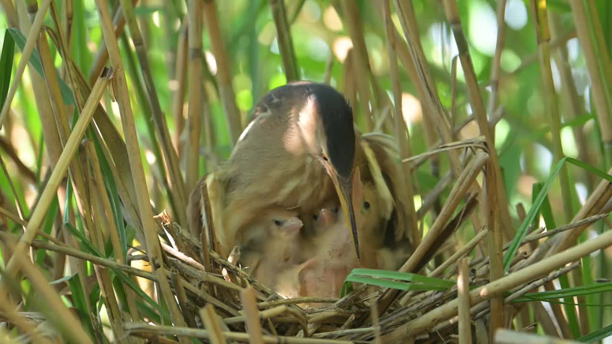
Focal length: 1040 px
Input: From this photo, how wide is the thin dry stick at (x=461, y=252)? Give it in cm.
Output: 0.4 cm.
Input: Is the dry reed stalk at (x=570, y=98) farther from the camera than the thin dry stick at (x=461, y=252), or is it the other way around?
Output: The dry reed stalk.
